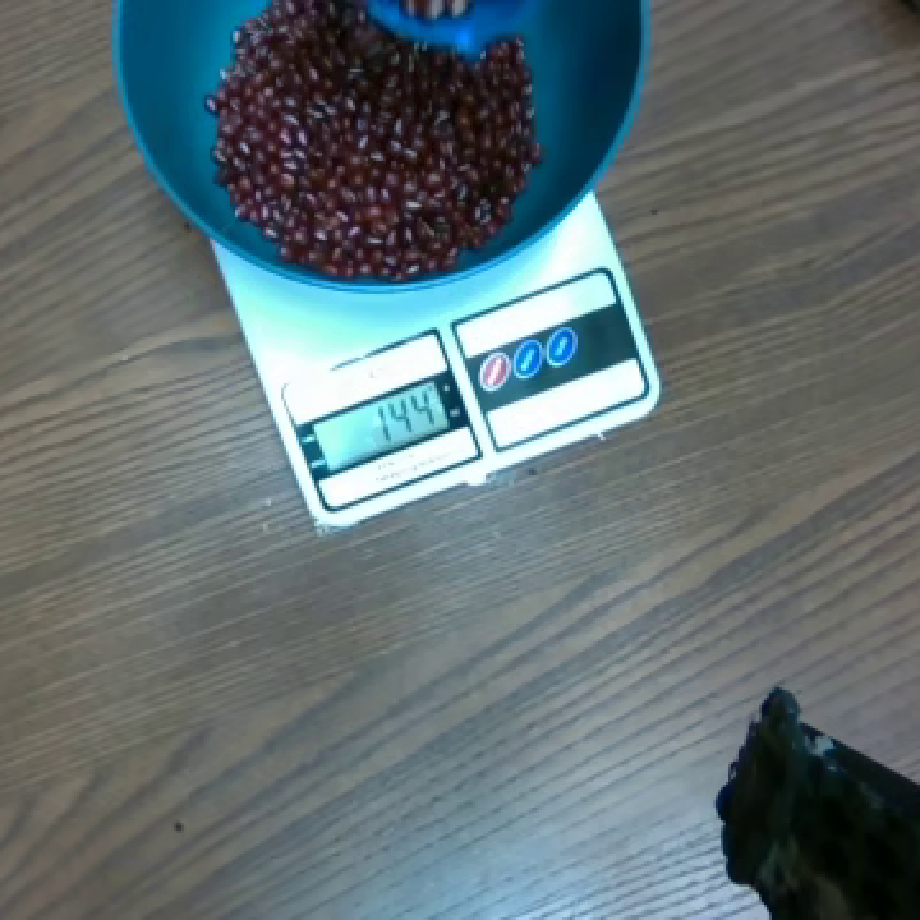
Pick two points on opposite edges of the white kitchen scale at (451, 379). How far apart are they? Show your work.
True size ≈ 15.2 cm
Edges: (266, 391), (623, 272)
Size in the image = √((623 - 266)² + (391 - 272)²) = 376 px
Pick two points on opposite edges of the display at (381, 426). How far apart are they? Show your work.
True size ≈ 5.2 cm
Edges: (321, 449), (441, 404)
Size in the image = √((441 - 321)² + (449 - 404)²) = 128 px
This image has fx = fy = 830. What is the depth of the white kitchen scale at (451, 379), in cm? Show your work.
Depth = focal length × true size / size in the image = 830 × 15.2 / 376 = 33.6 cm
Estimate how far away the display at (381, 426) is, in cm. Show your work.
Depth = focal length × true size / size in the image = 830 × 5.2 / 128 = 33.7 cm
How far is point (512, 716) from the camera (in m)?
0.350
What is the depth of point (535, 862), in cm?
34.8
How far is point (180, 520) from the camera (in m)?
0.356
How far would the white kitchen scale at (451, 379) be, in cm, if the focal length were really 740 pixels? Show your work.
Depth = focal length × true size / size in the image = 740 × 15.2 / 376 = 29.9 cm
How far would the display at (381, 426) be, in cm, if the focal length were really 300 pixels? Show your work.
Depth = focal length × true size / size in the image = 300 × 5.2 / 128 = 12.2 cm
